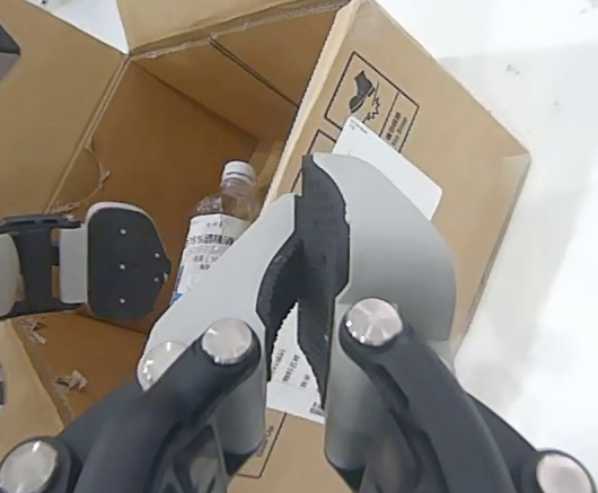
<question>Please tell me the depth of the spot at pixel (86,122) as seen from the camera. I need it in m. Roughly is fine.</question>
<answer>Depth: 0.40 metres.</answer>
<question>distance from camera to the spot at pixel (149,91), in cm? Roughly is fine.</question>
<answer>Approximately 42 centimetres.</answer>
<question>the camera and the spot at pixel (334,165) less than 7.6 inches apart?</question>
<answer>Yes.</answer>
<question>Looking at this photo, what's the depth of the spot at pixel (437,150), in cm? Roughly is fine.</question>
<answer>Somewhere near 26 centimetres.</answer>
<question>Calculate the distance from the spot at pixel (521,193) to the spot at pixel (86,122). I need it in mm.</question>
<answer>That's roughly 314 millimetres.</answer>
